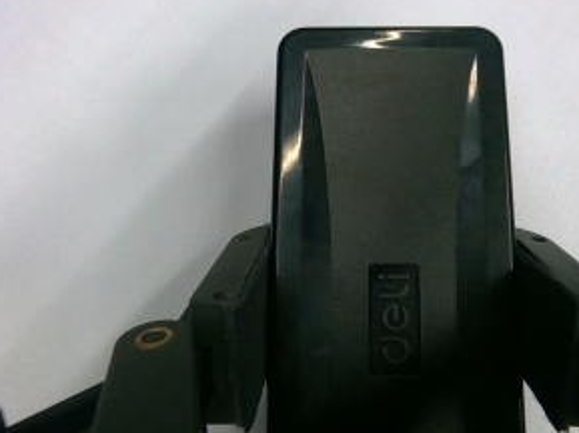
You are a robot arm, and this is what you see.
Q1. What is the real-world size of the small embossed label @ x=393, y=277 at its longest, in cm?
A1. 1.9

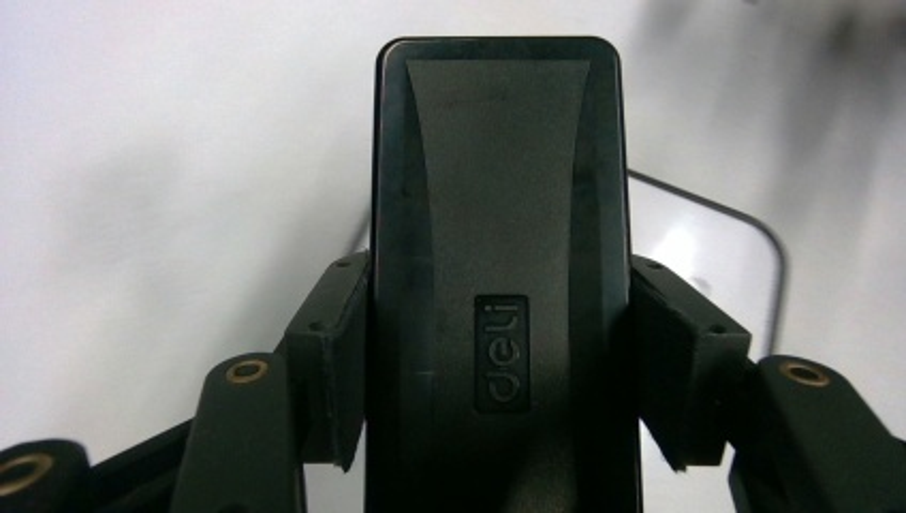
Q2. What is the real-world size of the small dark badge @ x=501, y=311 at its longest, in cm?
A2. 1.8

